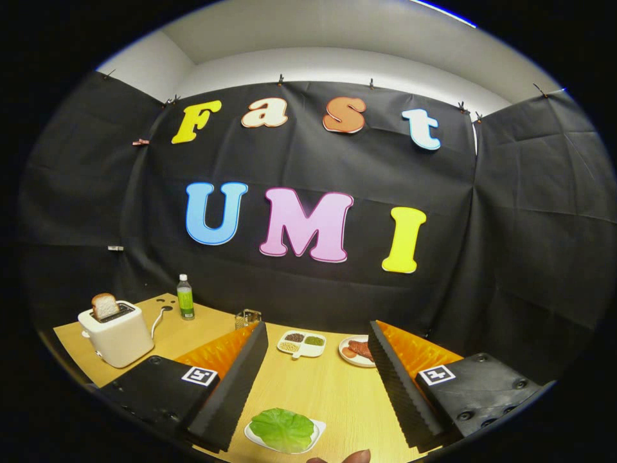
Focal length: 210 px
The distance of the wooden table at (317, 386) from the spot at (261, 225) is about 69.7 centimetres.
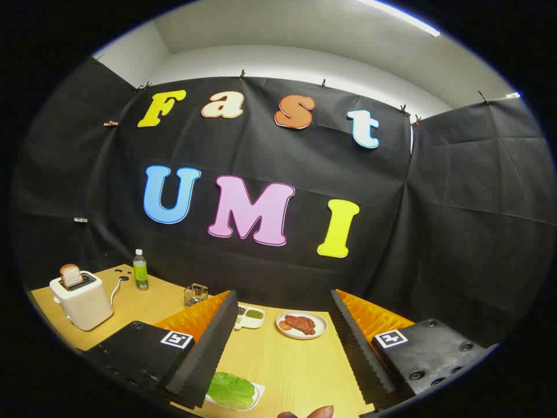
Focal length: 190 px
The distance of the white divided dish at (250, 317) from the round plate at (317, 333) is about 25.9 centimetres.
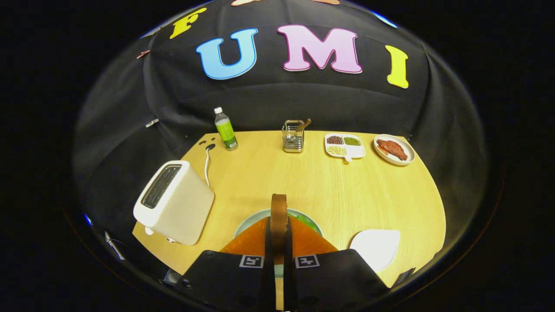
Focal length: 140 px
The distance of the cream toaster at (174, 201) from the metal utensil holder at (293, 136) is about 41.9 centimetres.
